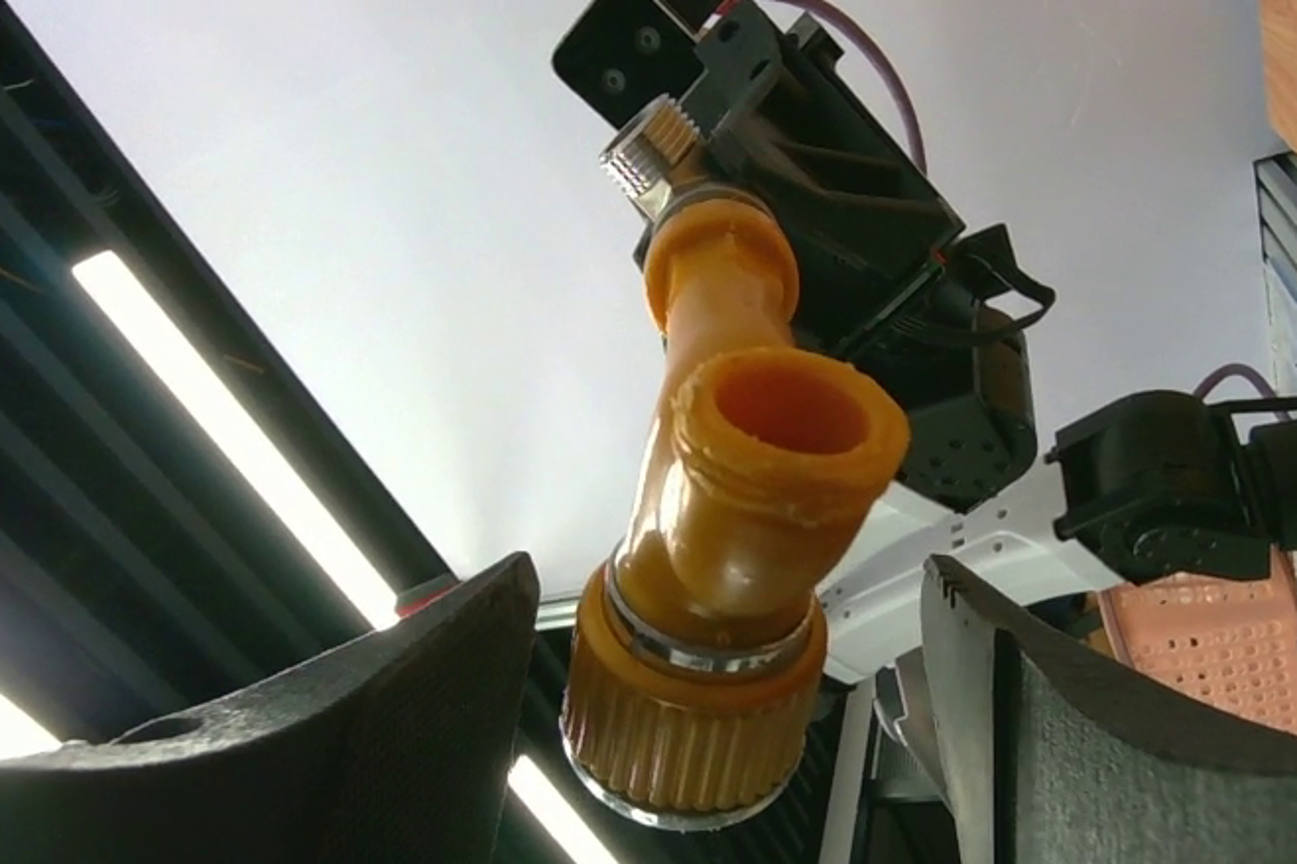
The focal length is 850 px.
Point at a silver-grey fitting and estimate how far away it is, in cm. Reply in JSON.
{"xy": [650, 158], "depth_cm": 17.3}
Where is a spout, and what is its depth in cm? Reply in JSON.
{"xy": [721, 581], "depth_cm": 10.3}
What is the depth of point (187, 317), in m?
1.921
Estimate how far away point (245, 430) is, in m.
1.965
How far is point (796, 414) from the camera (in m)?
0.107
